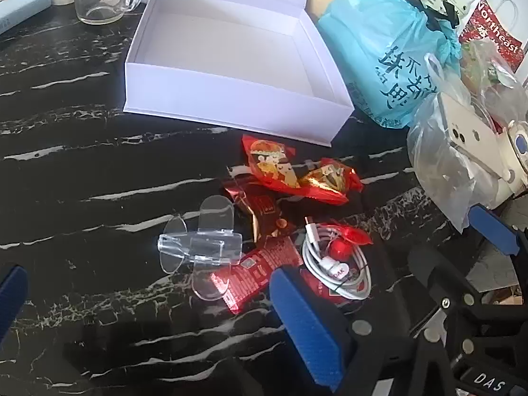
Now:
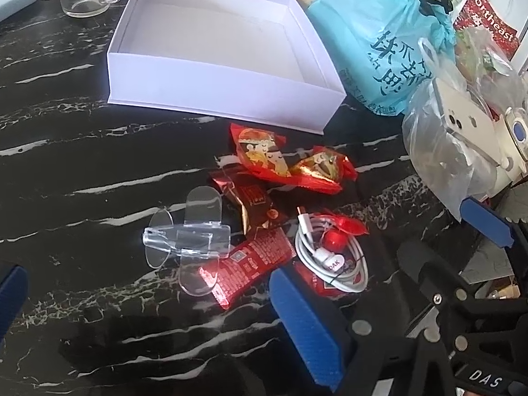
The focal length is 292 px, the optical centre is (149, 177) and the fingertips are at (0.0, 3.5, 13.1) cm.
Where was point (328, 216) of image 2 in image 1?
[334, 226]
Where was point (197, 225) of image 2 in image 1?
[209, 233]
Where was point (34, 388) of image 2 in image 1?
[46, 388]
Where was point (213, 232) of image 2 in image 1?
[225, 240]
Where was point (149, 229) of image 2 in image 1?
[164, 236]
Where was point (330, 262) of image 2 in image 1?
[335, 270]
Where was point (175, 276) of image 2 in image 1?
[188, 281]
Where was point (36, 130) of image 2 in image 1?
[52, 136]
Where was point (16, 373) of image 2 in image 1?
[29, 373]
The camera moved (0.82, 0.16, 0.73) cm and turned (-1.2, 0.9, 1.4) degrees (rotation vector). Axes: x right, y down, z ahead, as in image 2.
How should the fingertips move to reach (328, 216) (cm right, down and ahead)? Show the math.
Match in image 1: (334, 226)
Lens distortion: too large to triangulate
Depth ~ 20.1 cm
Right of the camera ~ 14.3 cm
Down from the camera ~ 3.2 cm
Offset = (right, down, depth) - fingertips = (14.3, 3.2, 20.1) - (0.0, 3.5, 13.1) = (14.3, -0.3, 7.0) cm
Between the fingers? no
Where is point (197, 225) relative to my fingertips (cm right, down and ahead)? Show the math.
Match in image 1: (209, 233)
Lens distortion: small
With the camera's turn undone = (209, 233) rotated by (1.2, -0.9, -1.4) degrees = (205, 225)
Shift in x = 205 - 197 = 8 px, too small to triangulate
Depth ~ 19.4 cm
Right of the camera = (x - centre x) * depth / focal length = (197 - 149) * 19.4 / 292 = 3.2 cm
Down from the camera = (y - centre y) * depth / focal length = (225 - 177) * 19.4 / 292 = 3.2 cm
Offset = (right, down, depth) - fingertips = (3.2, 3.2, 19.4) - (0.0, 3.5, 13.1) = (3.2, -0.3, 6.3) cm
Between the fingers? no
